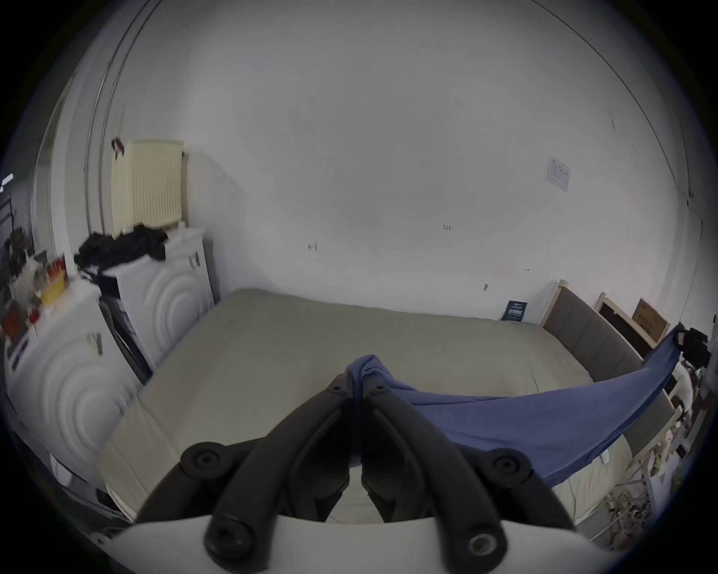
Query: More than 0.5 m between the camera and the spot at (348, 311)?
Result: Yes.
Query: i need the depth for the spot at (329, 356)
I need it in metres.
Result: 0.744
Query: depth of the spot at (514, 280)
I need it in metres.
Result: 1.044
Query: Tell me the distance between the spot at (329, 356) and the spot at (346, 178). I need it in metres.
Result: 0.763
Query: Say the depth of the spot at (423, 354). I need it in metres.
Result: 0.808
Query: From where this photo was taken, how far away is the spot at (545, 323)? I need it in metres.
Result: 1.075
